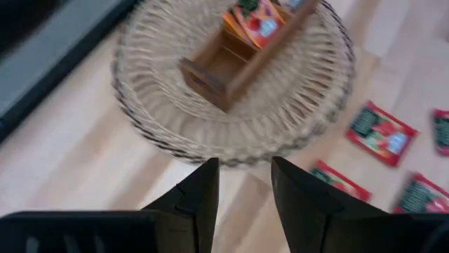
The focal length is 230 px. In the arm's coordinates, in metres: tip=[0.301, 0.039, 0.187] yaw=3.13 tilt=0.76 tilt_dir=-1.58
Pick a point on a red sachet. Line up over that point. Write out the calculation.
Red sachet: pixel (377, 132)
Spot straight below the gripper: (234, 205)
Error right in the picture: about 0.194 m
Error up in the picture: about 0.091 m
Picture right, in the arm's axes = (cos(yaw), sin(yaw)) = (cos(3.13), sin(3.13)) = (-1.000, 0.012)
Picture up, in the arm's axes = (-sin(yaw), cos(yaw)) = (-0.012, -1.000)
Move = error right * picture right + error up * picture up = 0.194 * (-1.000, 0.012) + 0.091 * (-0.012, -1.000) = (-0.195, -0.089) m
New position = tip + move = (0.301, 0.039) + (-0.195, -0.089) = (0.106, -0.050) m
Length of the move = sqrt((-0.195)^2 + (-0.089)^2) = 0.214 m
Lined up before the move (within 0.02 m)? 0.214 >= 0.02, so no
